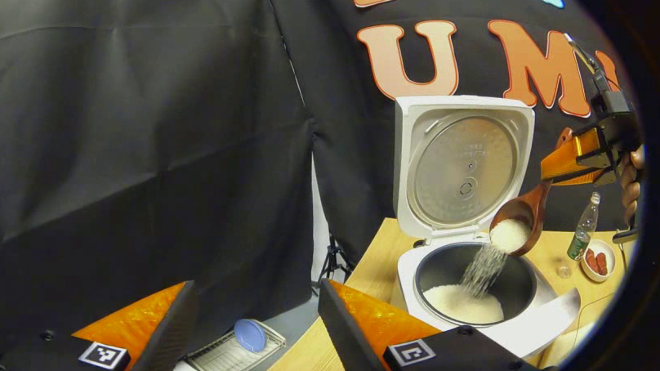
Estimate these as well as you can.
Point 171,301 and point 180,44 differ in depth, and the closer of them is point 171,301.
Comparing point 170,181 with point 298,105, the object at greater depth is point 298,105.
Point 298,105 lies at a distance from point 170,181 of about 64.9 cm.
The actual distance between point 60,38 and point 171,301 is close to 58.7 cm.
